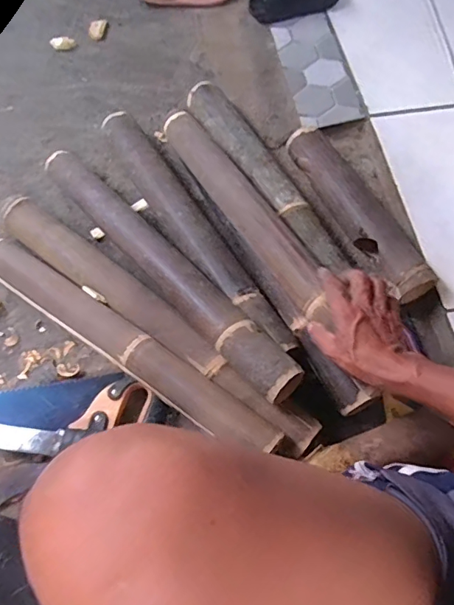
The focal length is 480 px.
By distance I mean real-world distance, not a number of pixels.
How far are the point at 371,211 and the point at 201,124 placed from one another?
34.7 cm

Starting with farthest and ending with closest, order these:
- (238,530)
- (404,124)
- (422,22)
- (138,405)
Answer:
(422,22)
(404,124)
(138,405)
(238,530)

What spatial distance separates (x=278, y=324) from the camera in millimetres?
705

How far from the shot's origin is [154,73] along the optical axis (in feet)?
3.364

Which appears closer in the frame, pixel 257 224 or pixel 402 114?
pixel 257 224

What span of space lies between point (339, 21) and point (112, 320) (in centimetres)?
80.3

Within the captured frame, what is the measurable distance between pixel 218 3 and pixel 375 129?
0.537 meters

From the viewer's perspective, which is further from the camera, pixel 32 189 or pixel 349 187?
pixel 32 189

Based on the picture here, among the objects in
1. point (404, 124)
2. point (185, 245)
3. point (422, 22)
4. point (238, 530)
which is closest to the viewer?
point (238, 530)

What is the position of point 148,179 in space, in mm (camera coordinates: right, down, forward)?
(-133, -208, 826)

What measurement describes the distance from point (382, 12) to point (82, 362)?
92.7 cm

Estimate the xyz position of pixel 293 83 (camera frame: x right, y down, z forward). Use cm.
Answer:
(13.1, -43.1, 97.3)

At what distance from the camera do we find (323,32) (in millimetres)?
1027

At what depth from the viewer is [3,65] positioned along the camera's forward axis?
1.029m

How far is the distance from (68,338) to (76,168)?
0.978 ft

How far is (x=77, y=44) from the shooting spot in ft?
3.498

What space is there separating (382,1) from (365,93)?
0.857 feet

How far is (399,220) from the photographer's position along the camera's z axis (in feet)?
2.632

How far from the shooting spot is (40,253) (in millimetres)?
778

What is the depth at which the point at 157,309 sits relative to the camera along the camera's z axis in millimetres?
707

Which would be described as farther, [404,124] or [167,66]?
[167,66]

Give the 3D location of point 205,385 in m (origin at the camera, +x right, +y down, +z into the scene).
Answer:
(-0.029, 0.112, 0.642)

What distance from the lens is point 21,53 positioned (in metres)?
1.050
